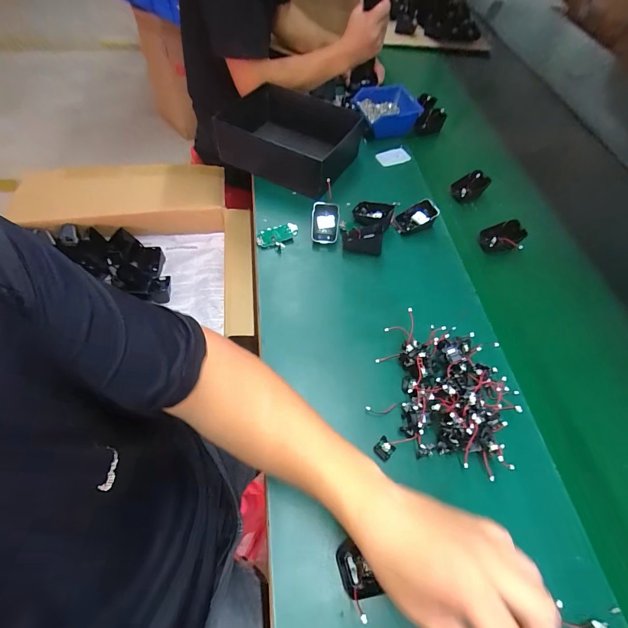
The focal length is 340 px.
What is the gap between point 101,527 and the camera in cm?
26.7

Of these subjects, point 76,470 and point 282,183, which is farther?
point 282,183

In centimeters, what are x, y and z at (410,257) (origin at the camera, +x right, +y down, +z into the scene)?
(16.4, -9.6, 57.2)

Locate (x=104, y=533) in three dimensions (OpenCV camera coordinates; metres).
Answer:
(-0.166, 0.174, 0.271)

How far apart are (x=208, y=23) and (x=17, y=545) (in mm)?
799

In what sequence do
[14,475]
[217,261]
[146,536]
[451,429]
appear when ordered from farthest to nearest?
1. [217,261]
2. [451,429]
3. [146,536]
4. [14,475]

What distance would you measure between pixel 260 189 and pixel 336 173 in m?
0.150

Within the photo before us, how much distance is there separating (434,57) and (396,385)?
3.473 ft

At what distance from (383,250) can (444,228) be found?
0.389 feet

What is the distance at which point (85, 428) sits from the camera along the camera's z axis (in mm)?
255

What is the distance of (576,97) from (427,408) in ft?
4.382

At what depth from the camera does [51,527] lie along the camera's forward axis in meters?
0.217

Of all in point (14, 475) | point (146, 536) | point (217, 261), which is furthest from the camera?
point (217, 261)

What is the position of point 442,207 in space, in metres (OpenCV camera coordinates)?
(0.252, -0.208, 0.659)

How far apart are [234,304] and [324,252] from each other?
205 mm

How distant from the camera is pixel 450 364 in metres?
0.453

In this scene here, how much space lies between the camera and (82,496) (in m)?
0.242

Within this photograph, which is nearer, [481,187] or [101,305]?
[101,305]

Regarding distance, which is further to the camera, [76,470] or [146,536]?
[146,536]

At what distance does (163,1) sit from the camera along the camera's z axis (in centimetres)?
101.8

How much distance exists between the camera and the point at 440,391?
433mm

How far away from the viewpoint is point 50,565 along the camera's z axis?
21.5 cm

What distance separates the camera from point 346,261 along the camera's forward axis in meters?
0.574
